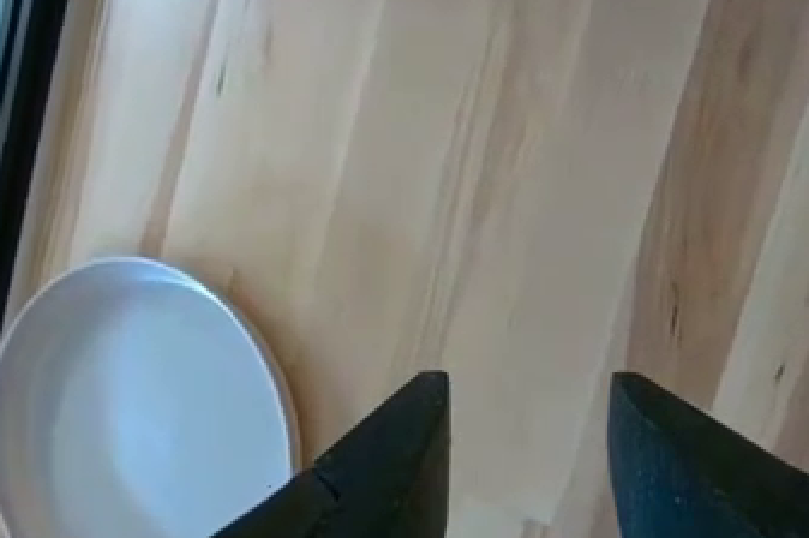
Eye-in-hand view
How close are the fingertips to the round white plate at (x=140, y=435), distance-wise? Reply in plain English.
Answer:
334mm from the fingertips.
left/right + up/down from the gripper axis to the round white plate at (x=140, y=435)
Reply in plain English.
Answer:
Shift 175mm left and 154mm down.
